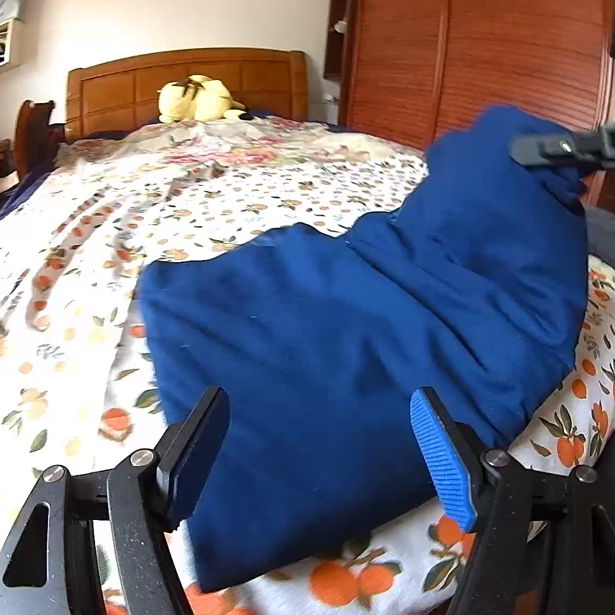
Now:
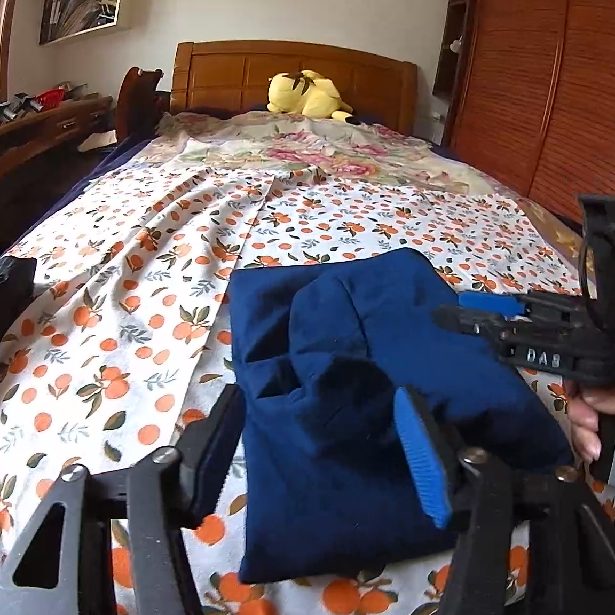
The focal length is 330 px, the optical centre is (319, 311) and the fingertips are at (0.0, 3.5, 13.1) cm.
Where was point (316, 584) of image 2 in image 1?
[297, 576]
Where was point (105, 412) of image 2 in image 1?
[29, 434]
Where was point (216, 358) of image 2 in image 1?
[131, 353]
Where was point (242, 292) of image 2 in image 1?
[151, 286]
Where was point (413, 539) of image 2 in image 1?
[388, 492]
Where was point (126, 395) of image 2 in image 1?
[46, 412]
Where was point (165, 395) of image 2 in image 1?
[85, 403]
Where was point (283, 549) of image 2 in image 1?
[237, 543]
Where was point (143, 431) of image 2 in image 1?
[69, 444]
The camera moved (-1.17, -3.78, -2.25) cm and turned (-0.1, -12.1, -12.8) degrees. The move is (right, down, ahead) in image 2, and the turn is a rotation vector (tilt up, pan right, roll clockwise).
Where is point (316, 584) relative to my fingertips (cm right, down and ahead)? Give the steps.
Match in image 1: (297, 576)
Lens distortion: too large to triangulate
Estimated depth ≈ 14.6 cm
Right of the camera ≈ -0.1 cm
Down from the camera ≈ 16.3 cm
From the fingertips = (right, down, depth) - fingertips = (-0.1, 16.3, 14.6) - (0.0, 3.5, 13.1) = (-0.1, 12.8, 1.5) cm
Would closing now pinch that exact spot? no
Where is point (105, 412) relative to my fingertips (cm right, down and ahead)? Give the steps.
Match in image 1: (29, 434)
Lens distortion: too large to triangulate
Estimated depth ≈ 21.7 cm
Right of the camera ≈ -17.3 cm
Down from the camera ≈ 8.2 cm
From the fingertips = (right, down, depth) - fingertips = (-17.3, 8.2, 21.7) - (0.0, 3.5, 13.1) = (-17.3, 4.7, 8.6) cm
Would closing now pinch that exact spot? no
